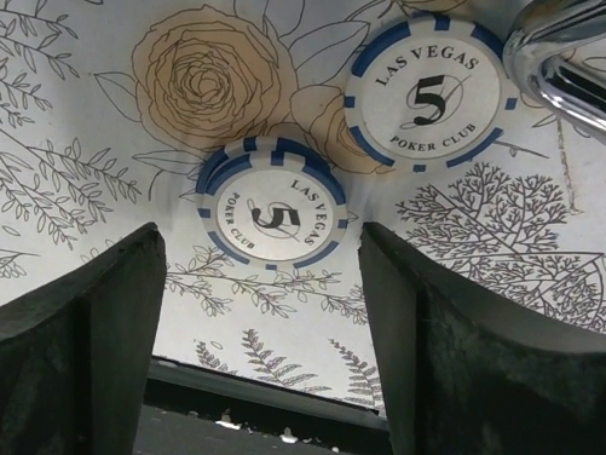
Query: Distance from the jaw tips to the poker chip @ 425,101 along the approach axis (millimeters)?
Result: ~10 mm.
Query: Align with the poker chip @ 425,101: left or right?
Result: Right.
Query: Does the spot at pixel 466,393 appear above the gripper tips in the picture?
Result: No.
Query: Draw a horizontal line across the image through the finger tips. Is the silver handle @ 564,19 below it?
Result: No.
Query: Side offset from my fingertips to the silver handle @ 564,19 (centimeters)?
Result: Right 5.3 cm.
